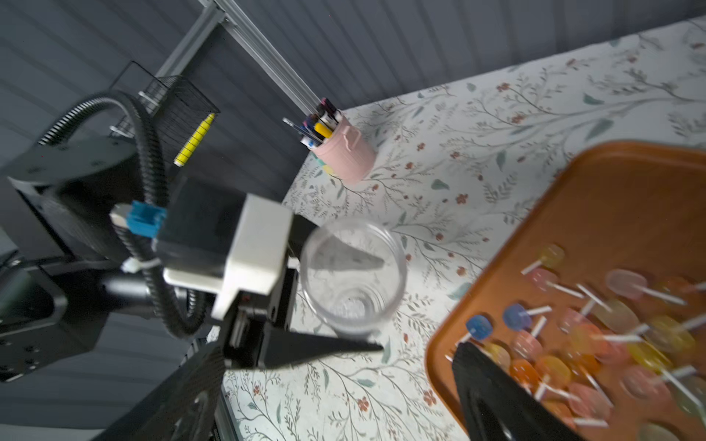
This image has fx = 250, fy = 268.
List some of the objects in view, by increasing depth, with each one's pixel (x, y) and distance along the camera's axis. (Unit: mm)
colorful lollipop: [590, 403]; 193 mm
colorful lollipop: [620, 319]; 202 mm
colorful lollipop: [631, 285]; 206 mm
colorful lollipop: [571, 318]; 221 mm
colorful lollipop: [521, 370]; 227 mm
colorful lollipop: [526, 344]; 233 mm
colorful lollipop: [544, 279]; 245 mm
colorful lollipop: [515, 316]; 248 mm
colorful lollipop: [551, 256]; 251 mm
colorful lollipop: [479, 328]; 263 mm
yellow marker: [185, 153]; 484 mm
pink pencil cup: [348, 155]; 485 mm
black wire basket: [181, 114]; 584 mm

